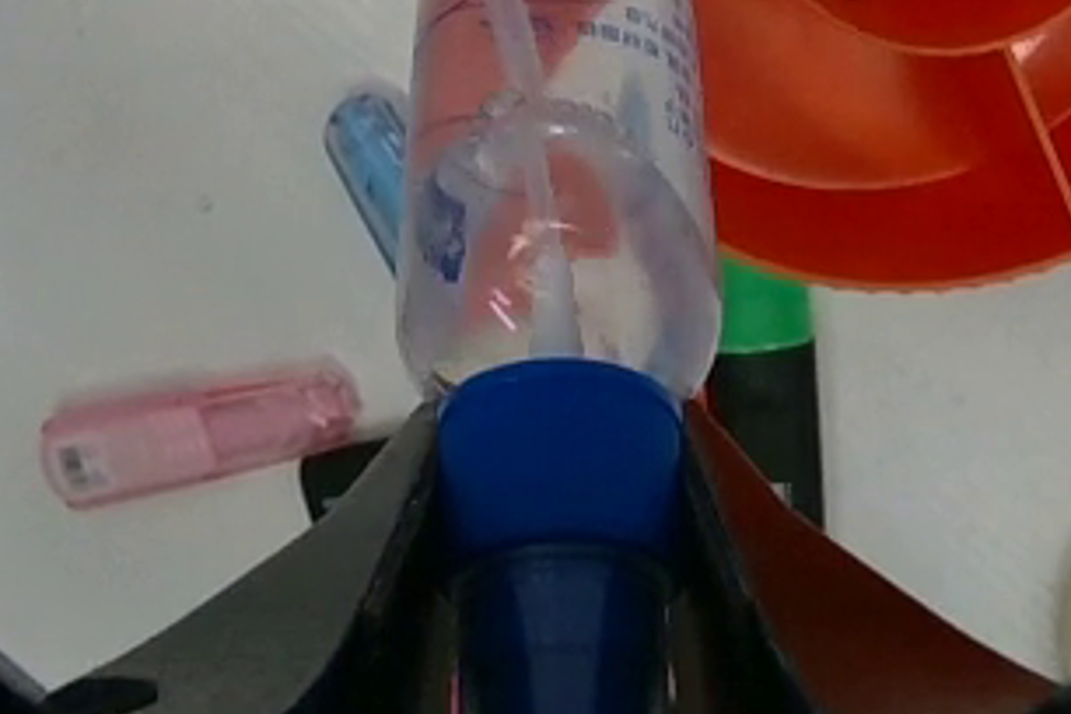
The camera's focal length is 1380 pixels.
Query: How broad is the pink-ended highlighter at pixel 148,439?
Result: 2.6 centimetres
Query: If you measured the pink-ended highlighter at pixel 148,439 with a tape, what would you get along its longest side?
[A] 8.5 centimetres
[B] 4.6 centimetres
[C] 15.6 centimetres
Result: [A]
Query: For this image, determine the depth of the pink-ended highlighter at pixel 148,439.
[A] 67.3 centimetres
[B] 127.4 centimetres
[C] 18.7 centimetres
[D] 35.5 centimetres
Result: [D]
